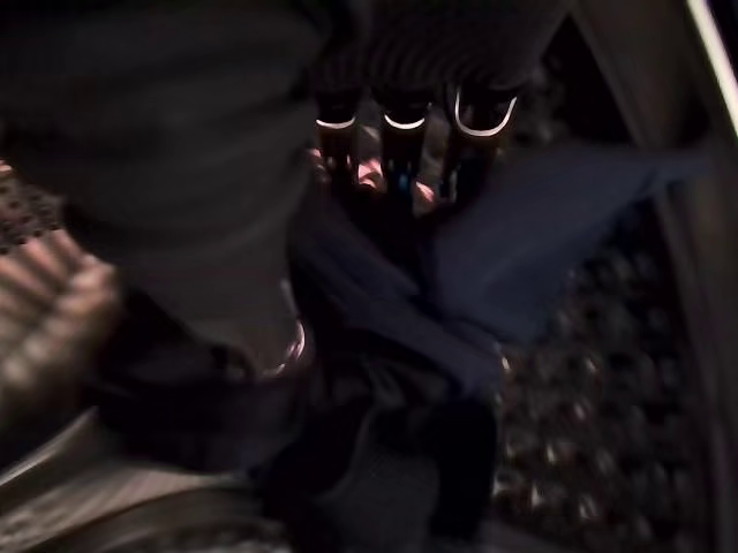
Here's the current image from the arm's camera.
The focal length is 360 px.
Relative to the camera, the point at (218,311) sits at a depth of 86 mm.
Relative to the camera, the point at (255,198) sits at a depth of 65 mm.
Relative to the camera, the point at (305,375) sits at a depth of 119 mm.
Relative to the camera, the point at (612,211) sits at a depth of 139 mm.
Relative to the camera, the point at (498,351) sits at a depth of 156 mm.
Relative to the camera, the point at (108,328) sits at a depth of 185 mm.
